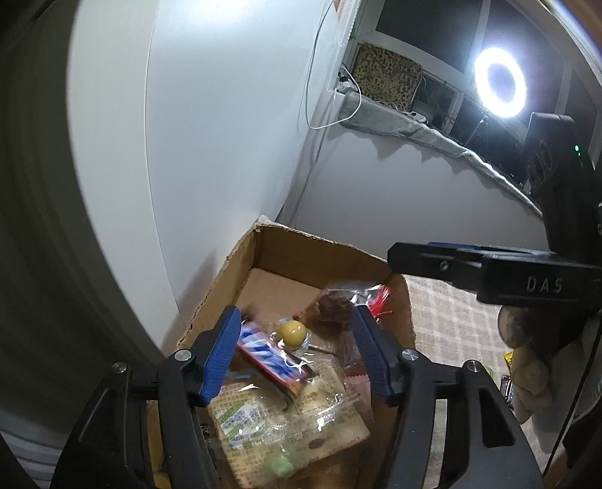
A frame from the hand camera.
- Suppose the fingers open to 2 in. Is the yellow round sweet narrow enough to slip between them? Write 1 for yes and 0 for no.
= 1
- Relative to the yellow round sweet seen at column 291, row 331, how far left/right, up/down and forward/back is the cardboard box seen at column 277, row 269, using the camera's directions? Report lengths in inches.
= 0.7 to the left, then 2.0 up, then 2.5 forward
